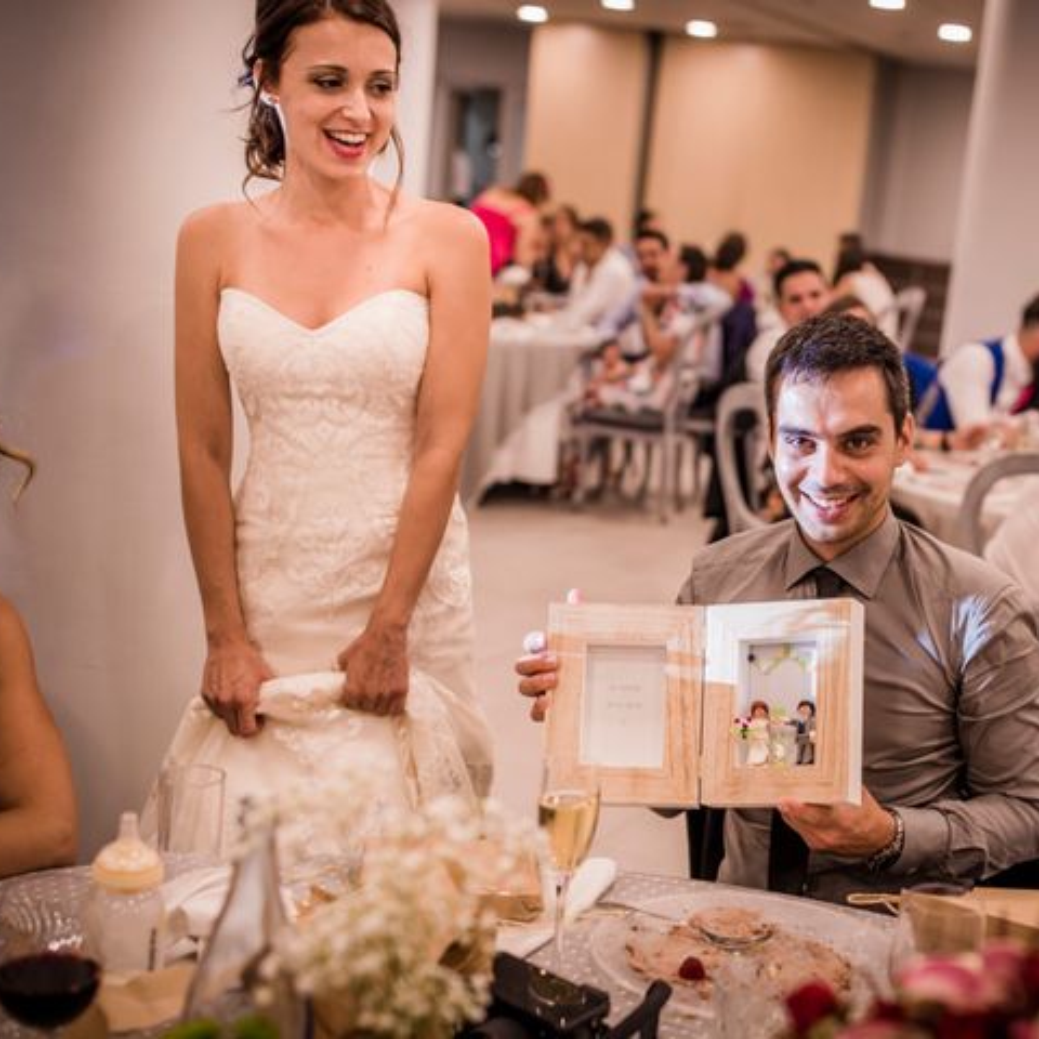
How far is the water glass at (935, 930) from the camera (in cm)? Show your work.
Edges: (900, 927), (986, 927)
Actual size ≈ 7.6 cm
Apparent size = 986 − 900 = 86 px
Focal length ≈ 1600 px
Distance from the camera = focal length × actual size / apparent size = 1600 × 7.6 / 86 = 141.4 cm
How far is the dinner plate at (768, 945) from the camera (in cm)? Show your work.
Edges: (590, 933), (884, 981)
Actual size ≈ 32.7 cm
Apparent size = √((884 − 590)² + (981 − 933)²) = 298 px
Distance from the camera = focal length × actual size / apparent size = 1600 × 32.7 / 298 = 175.6 cm
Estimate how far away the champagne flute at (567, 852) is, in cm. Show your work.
Edges: (584, 781), (557, 950)
Actual size ≈ 16.3 cm
Apparent size = √((584 − 557)² + (950 − 781)²) = 171 px
Distance from the camera = focal length × actual size / apparent size = 1600 × 16.3 / 171 = 152.5 cm
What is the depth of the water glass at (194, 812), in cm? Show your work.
Edges: (189, 763), (189, 863)
Actual size ≈ 10.0 cm
Apparent size = 863 − 763 = 100 px
Distance from the camera = focal length × actual size / apparent size = 1600 × 10.0 / 100 = 160.0 cm
